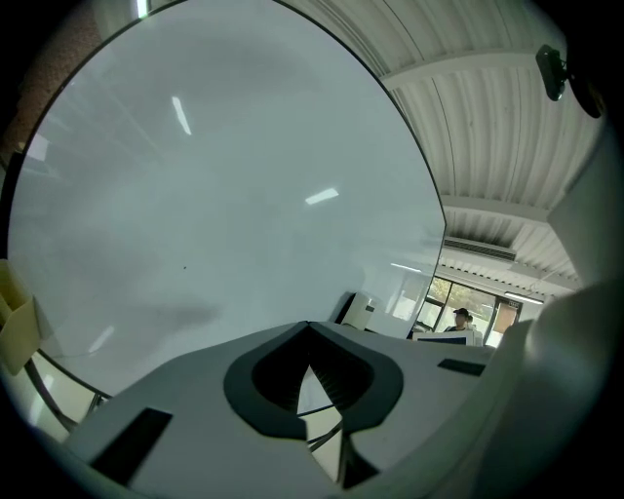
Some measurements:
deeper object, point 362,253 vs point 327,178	point 362,253
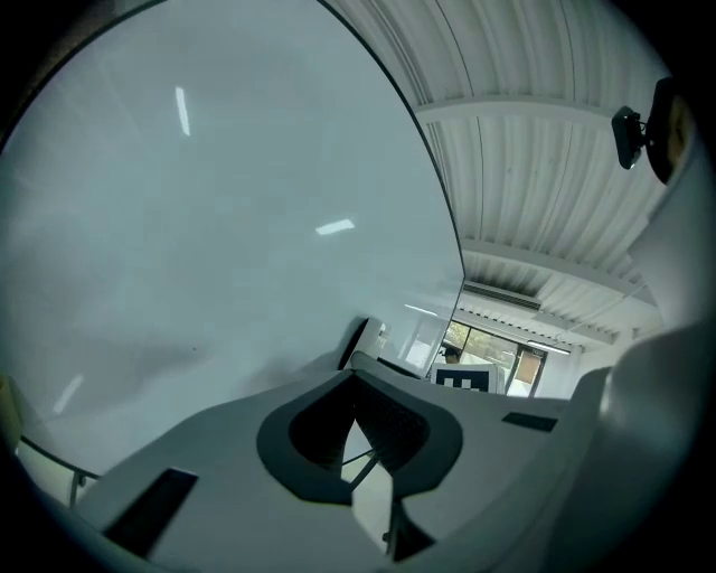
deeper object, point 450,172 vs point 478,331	point 478,331
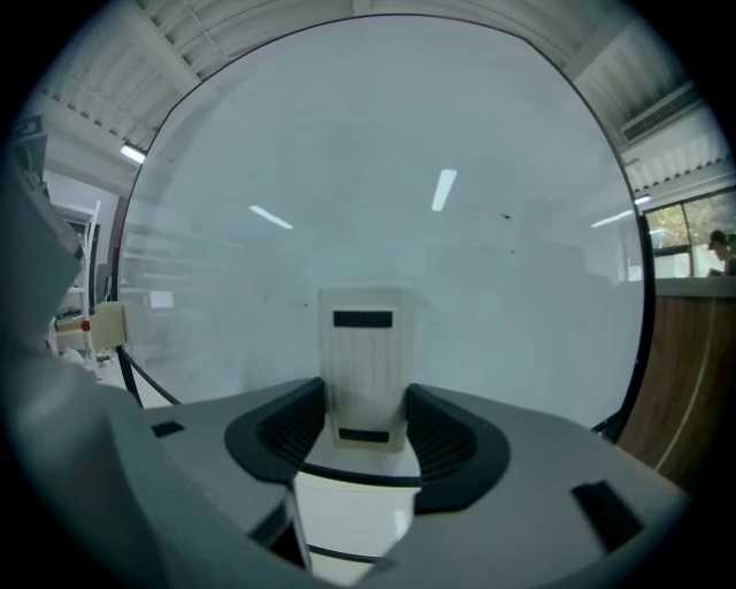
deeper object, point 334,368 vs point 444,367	point 444,367
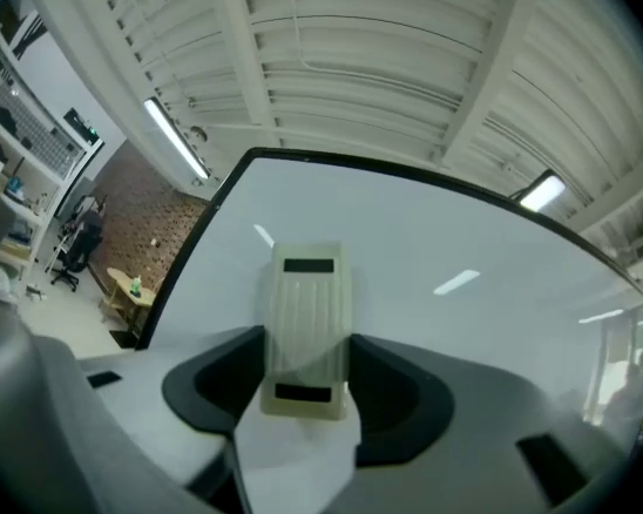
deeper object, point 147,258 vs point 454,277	point 147,258
